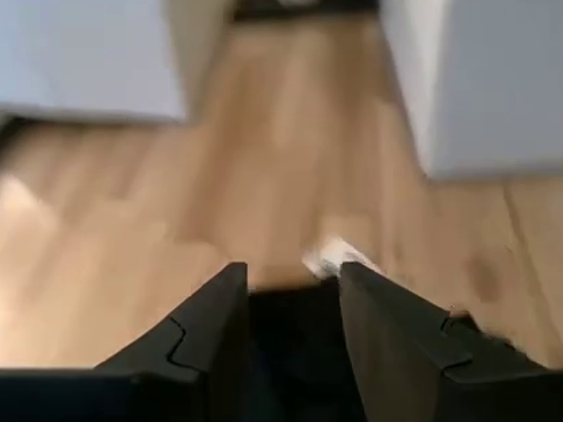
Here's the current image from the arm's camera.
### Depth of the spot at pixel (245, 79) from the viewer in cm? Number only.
51.0

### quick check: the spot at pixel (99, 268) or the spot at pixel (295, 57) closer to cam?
spot at pixel (99, 268)

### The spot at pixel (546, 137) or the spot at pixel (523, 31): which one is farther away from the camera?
spot at pixel (546, 137)

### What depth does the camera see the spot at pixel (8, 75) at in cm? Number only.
43.4

